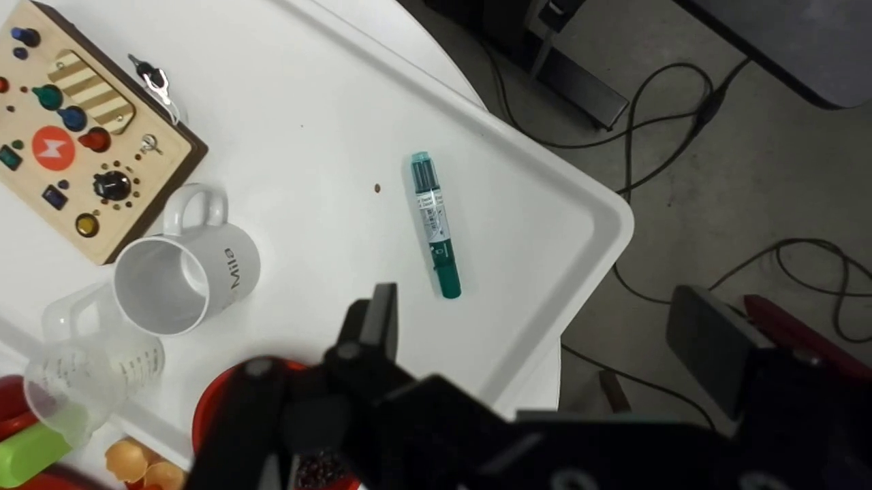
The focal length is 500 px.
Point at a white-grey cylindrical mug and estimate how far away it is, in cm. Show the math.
Position in the image: (210, 256)
Endpoints: (116, 300), (237, 227)
Span in the image = sqrt((237 - 116)^2 + (300 - 227)^2) = 141 px
Physical span ≈ 11.6 cm
Depth = focal length * physical span / span in the image = 500 * 11.6 / 141 = 41.1 cm
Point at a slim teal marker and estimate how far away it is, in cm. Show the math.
Position in the image: (428, 191)
Endpoints: (420, 153), (450, 298)
Span in the image = sqrt((450 - 420)^2 + (298 - 153)^2) = 148 px
Physical span ≈ 13.3 cm
Depth = focal length * physical span / span in the image = 500 * 13.3 / 148 = 44.9 cm
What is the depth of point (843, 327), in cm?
119.1
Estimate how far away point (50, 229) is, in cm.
48.8
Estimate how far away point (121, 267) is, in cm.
38.9
